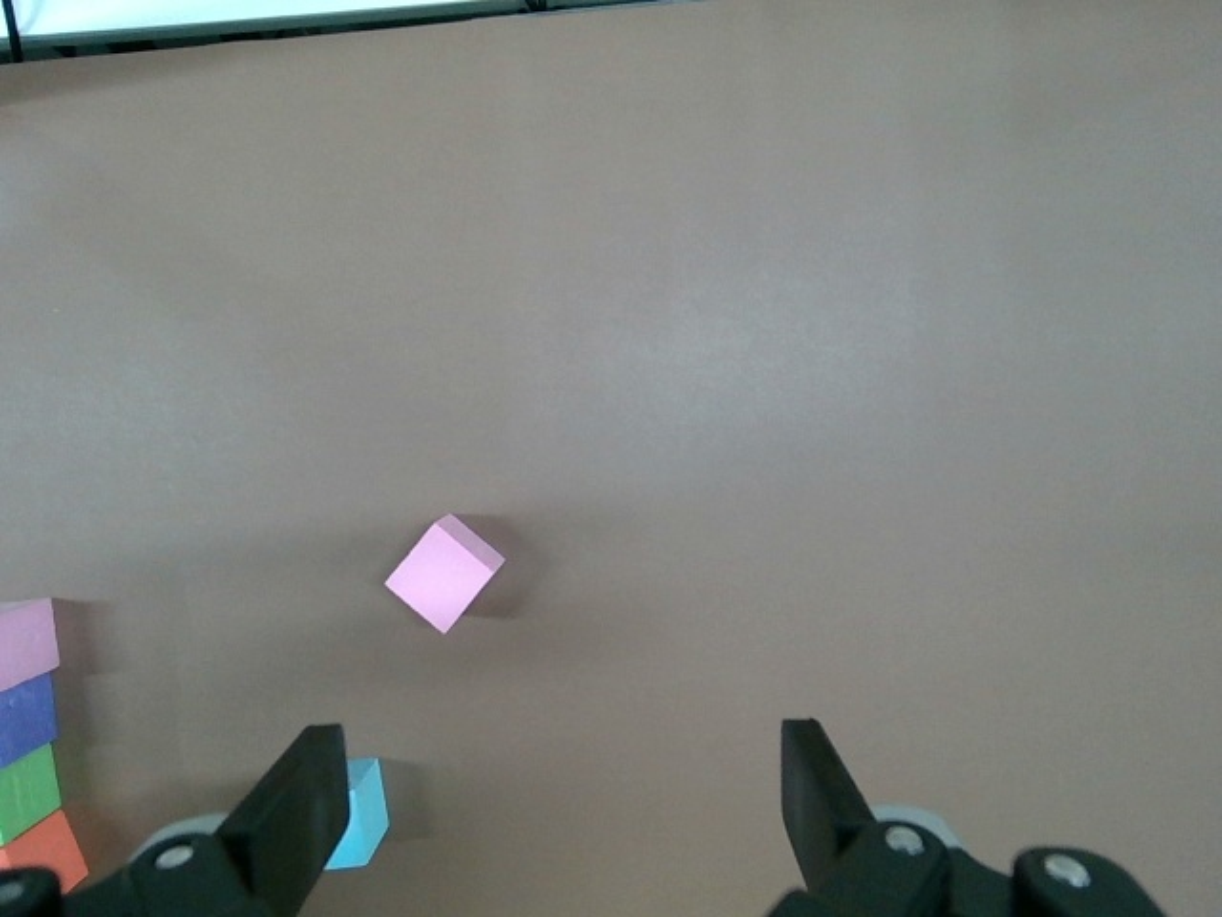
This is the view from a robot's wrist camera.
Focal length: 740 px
Query: Toward which side of the frame must the pink block at pixel x=451, y=562 be moved to get to the purple block at pixel x=35, y=715? Say left or right.
Result: left
Query: For a robot that picked up the pink block at pixel x=451, y=562, which way would it carry it to reach the orange block at pixel x=48, y=845, left or right in the frame?
Result: left
Query: Is the pink block at pixel x=451, y=562 too wide to fit in the gripper, which opens to 2.5 cm? Yes or no?
Result: Yes.
Query: To put the pink block at pixel x=451, y=562 at the purple block at pixel x=35, y=715, which way in the frame must it move? Answer with up or down.
Result: down
Query: Relative position in the image: is the light blue block at pixel x=367, y=793 right or left of the orange block at pixel x=48, y=845?
Result: right
Query: To reach the pink block at pixel x=451, y=562 in this image, which way should the light blue block at pixel x=367, y=793 go vertically?
Result: up
